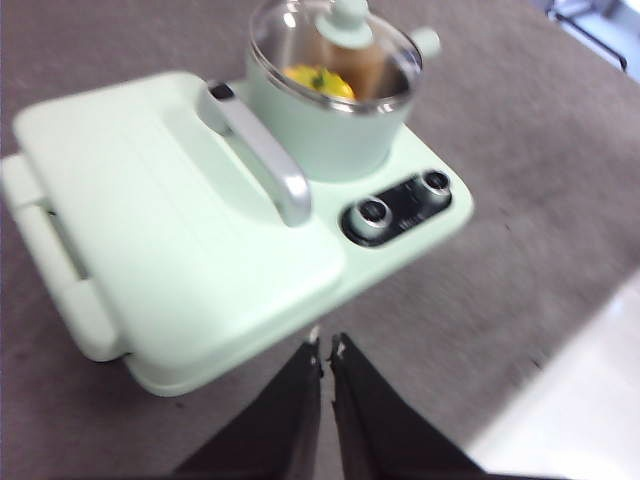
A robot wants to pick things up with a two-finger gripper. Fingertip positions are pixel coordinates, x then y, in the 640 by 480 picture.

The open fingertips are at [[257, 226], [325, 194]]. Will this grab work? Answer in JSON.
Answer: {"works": false, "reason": "off_balance"}

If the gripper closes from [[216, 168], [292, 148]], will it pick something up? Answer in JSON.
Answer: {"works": true}

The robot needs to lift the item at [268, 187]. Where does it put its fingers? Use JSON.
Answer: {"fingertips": [[217, 166], [289, 146]]}

